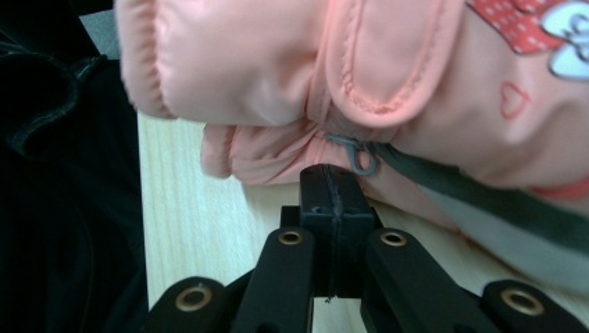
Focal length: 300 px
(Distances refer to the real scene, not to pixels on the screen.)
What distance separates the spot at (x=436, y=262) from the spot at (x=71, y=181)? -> 26.5 cm
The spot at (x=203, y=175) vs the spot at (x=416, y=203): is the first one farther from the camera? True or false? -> true
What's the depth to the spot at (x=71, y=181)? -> 23.3 cm
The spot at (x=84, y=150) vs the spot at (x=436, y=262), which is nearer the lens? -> the spot at (x=436, y=262)
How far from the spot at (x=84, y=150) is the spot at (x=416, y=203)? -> 25.2 cm
